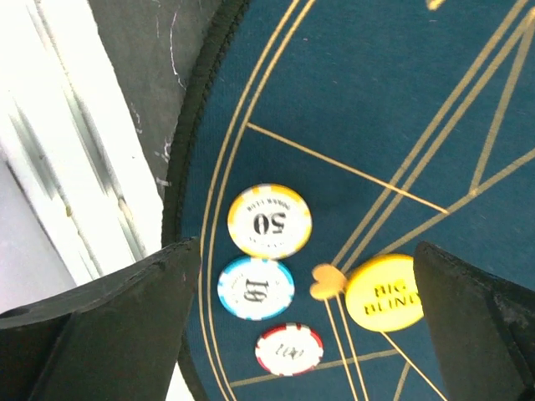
How wide must the gripper open to fit around the red chip at (289,348)? Roughly is fine.
=> roughly 39 millimetres
What's the distance to the yellow chip at (270,221) from the camera position? Roughly is fine.
=> roughly 173 millimetres
Give an estimate of the distance between the yellow button disc at (385,292) and the light-blue chip at (256,287). Roughly is fine.
=> roughly 70 millimetres
In this picture, how far from the camera is the round blue mat at (482,124)? Roughly is fine.
=> roughly 165 millimetres
